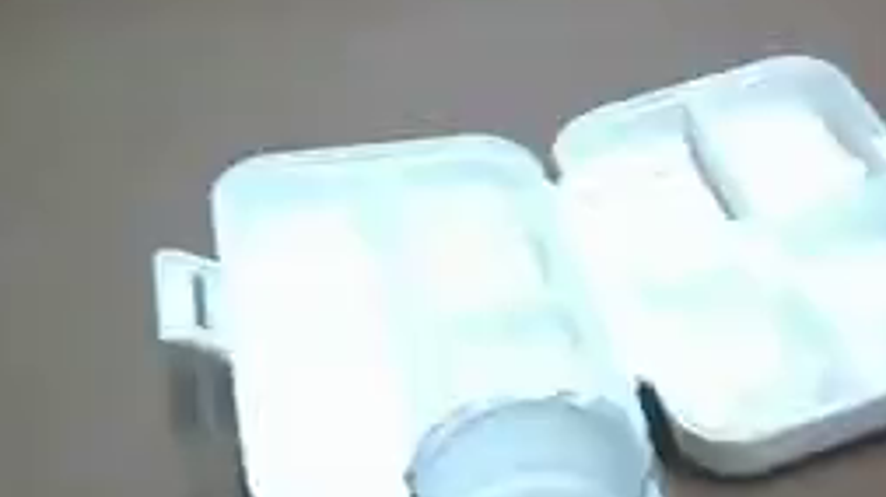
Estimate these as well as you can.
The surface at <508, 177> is 0.6 in above the table.
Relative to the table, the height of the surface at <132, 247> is 0.0 in.
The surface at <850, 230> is 0.8 in above the table.
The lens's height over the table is 8.6 in.
